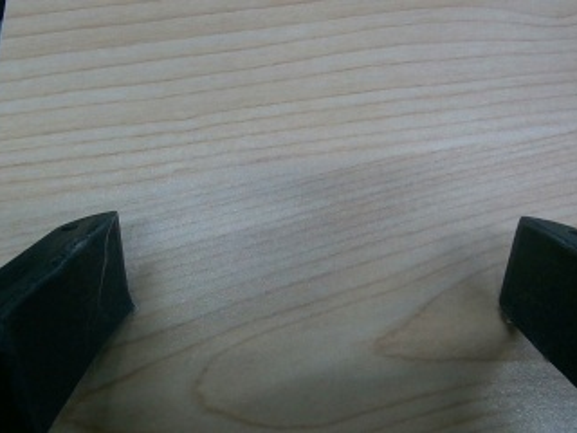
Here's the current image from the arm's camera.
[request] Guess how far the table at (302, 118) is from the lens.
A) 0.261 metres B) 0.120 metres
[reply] B)
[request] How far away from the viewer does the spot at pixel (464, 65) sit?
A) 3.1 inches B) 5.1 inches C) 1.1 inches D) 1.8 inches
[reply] B)
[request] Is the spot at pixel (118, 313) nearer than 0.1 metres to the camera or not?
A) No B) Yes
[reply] B)
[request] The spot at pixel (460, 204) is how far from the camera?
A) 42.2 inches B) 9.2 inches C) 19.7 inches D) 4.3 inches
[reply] D)
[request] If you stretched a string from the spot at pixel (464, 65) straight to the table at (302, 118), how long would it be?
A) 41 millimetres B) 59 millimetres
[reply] B)
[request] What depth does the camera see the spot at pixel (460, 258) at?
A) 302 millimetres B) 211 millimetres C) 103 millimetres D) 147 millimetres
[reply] C)
